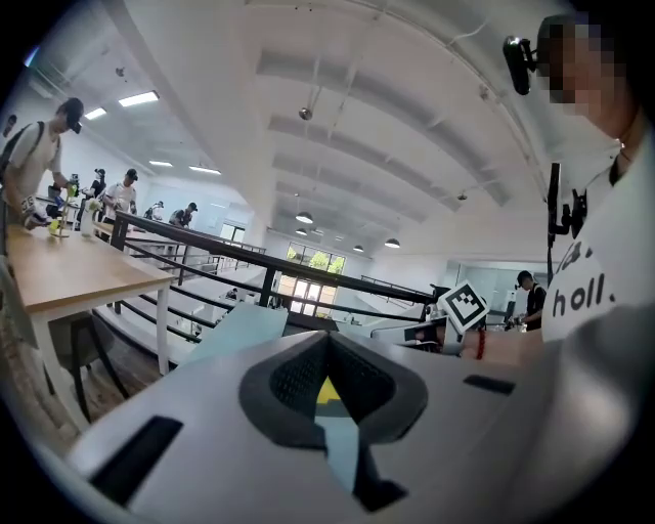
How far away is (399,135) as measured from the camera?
2246mm

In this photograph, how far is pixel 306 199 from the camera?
16.545ft

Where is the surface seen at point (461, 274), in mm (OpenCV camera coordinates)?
(4636, 504, 4353)

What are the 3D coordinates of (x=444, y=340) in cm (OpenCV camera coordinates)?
(16.9, 11.6, 17.6)

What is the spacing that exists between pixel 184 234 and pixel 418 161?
4.00m

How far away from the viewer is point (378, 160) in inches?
120.76

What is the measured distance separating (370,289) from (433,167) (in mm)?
3396

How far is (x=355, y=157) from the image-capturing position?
297.2 centimetres

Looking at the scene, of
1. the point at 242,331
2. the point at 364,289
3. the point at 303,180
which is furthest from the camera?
the point at 303,180

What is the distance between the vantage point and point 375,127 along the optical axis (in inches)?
88.69

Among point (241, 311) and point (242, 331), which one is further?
point (241, 311)

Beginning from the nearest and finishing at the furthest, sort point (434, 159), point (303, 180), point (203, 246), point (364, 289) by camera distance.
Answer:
point (203, 246)
point (364, 289)
point (434, 159)
point (303, 180)

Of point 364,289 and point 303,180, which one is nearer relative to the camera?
point 364,289

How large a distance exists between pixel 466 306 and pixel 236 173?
3634 millimetres

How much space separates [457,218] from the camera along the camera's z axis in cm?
386.6

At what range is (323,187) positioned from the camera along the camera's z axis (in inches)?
173.70

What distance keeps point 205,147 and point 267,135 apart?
1810 millimetres

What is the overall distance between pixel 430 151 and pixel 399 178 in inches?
40.38

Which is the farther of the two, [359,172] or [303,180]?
[303,180]

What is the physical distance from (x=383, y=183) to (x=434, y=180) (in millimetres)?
1322

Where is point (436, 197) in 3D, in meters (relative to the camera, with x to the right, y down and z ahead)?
(2.920, -1.695, 3.452)

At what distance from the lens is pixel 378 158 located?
10.017 feet

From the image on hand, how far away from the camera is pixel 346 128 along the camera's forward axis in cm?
246.0
